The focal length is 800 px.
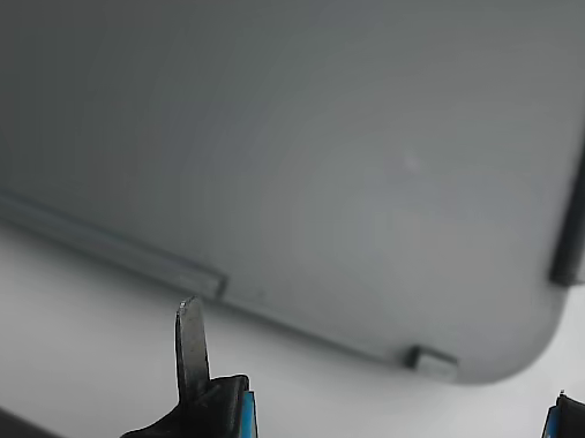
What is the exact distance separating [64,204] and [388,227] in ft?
0.37

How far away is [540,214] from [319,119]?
0.08 m

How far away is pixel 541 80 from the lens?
267 mm

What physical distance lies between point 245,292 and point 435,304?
0.204ft

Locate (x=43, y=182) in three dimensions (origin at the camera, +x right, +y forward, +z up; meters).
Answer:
(-0.089, 0.271, 0.014)

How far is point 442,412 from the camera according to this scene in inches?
11.37

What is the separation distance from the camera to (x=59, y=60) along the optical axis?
0.916 feet

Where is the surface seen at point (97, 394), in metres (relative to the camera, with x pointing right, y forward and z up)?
(-0.077, 0.296, -0.068)

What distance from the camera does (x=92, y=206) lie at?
0.27 meters

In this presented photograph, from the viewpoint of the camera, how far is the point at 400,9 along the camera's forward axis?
277 mm

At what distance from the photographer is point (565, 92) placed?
0.26 m

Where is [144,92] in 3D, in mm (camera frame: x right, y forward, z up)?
(-53, 276, 45)

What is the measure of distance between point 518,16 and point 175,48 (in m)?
0.12

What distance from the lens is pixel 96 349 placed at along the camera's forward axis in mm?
299

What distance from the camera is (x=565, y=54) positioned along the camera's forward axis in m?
0.27

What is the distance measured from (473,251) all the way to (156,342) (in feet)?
0.41

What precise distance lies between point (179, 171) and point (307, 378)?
91 mm

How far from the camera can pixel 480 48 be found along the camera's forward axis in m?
0.27
